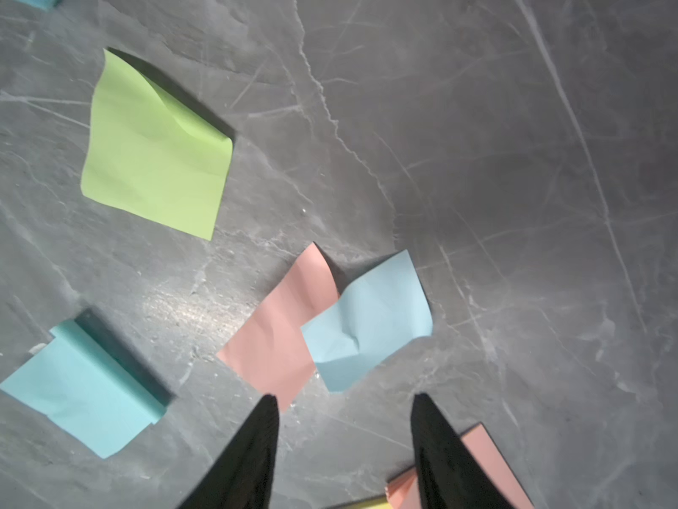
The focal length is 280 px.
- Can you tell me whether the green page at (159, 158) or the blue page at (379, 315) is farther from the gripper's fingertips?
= green page
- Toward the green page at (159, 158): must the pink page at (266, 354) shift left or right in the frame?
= left
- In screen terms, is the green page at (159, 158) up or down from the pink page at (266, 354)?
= up
